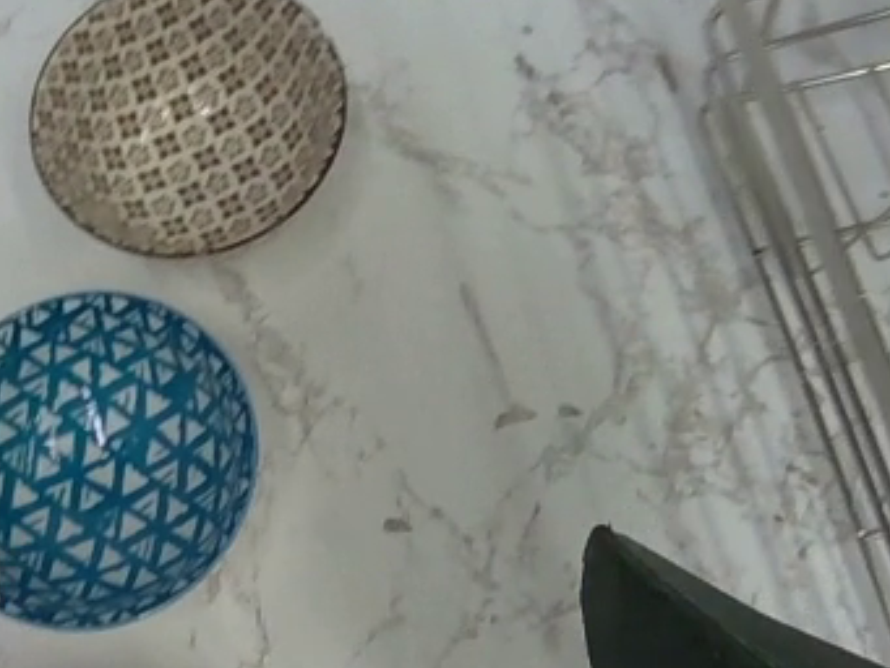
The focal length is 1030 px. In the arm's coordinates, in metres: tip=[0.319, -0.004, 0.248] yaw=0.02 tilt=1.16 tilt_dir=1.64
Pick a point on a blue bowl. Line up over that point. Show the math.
Blue bowl: pixel (87, 437)
Going straight down, the gripper lands at: (370, 657)
Gap right in the image ≈ -0.107 m
Gap up in the image ≈ 0.083 m
Image right, in the arm's axes = (cos(yaw), sin(yaw)) = (cos(0.02), sin(0.02)) = (1.000, 0.020)
Image up, in the arm's axes = (-sin(yaw), cos(yaw)) = (-0.020, 1.000)
Move = gap right × image right + gap up × image up = -0.107 × (1.000, 0.020) + 0.083 × (-0.020, 1.000) = (-0.109, 0.081) m
New position = tip + move = (0.319, -0.004) + (-0.109, 0.081) = (0.210, 0.077) m
Distance to move = √((-0.109)² + 0.081²) = 0.136 m
Lined up before the move (within 0.02 m)? 0.136 ≥ 0.02, so no
